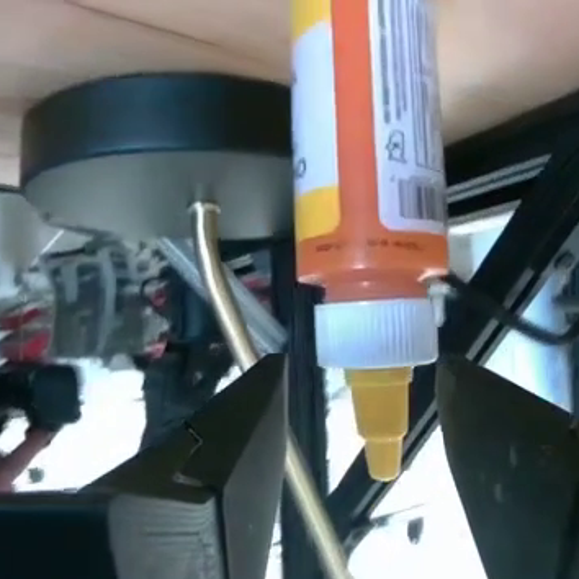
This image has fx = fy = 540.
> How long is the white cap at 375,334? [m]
0.027 meters
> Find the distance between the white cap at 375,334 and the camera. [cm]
11.5 centimeters
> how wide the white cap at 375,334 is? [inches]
0.6 inches
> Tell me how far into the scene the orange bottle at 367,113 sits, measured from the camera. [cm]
11.7 centimeters
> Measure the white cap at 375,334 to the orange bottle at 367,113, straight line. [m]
0.048 meters
